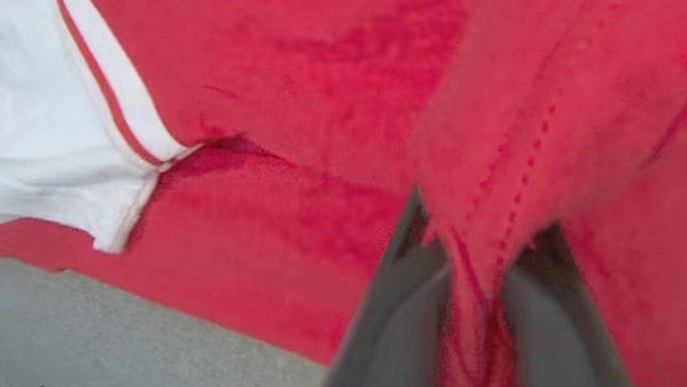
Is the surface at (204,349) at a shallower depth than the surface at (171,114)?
no
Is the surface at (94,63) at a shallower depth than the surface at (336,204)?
no
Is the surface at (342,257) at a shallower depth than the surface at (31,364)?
yes
